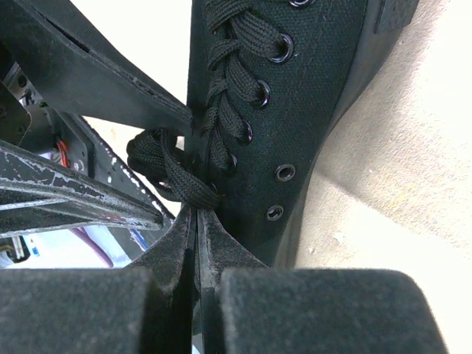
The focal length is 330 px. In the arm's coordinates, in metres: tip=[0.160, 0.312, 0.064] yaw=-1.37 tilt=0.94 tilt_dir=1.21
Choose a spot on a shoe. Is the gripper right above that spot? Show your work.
Shoe: pixel (292, 44)
Spot straight below the gripper: (275, 174)
Offset right in the picture ~ 0.036 m
Offset up in the picture ~ 0.070 m
Picture right, in the arm's axes = (cos(yaw), sin(yaw)) = (cos(-1.37), sin(-1.37)) = (0.199, -0.980)
Picture up, in the arm's axes = (-sin(yaw), cos(yaw)) = (0.980, 0.199)
Move = offset right * picture right + offset up * picture up = 0.036 * (0.199, -0.980) + 0.070 * (0.980, 0.199) = (0.076, -0.021) m
Goal = tip + move = (0.160, 0.312) + (0.076, -0.021) = (0.236, 0.291) m
Distance to move = sqrt(0.076**2 + (-0.021)**2) = 0.079 m
Lined up (within 0.02 m)? 0.079 >= 0.02, so no
